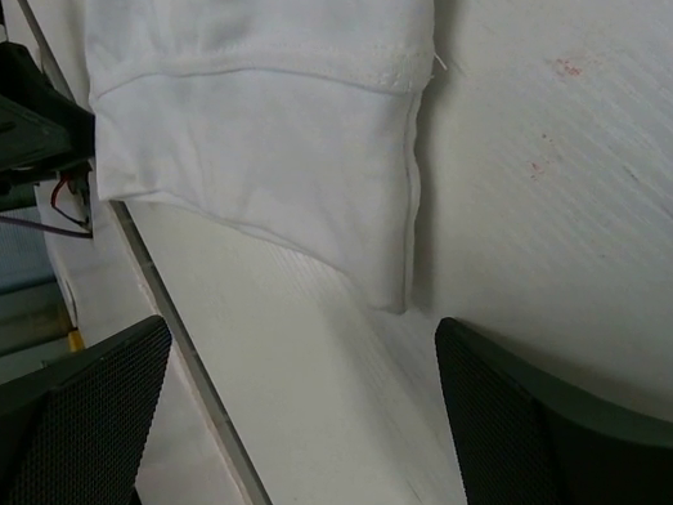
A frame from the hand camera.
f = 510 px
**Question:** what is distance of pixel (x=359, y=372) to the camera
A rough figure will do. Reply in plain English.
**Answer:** Depth: 193 millimeters.

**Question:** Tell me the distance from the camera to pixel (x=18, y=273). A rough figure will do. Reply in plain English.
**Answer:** That's 4185 millimeters.

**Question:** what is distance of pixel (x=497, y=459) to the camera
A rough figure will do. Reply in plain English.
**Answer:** Estimated at 100 millimeters.

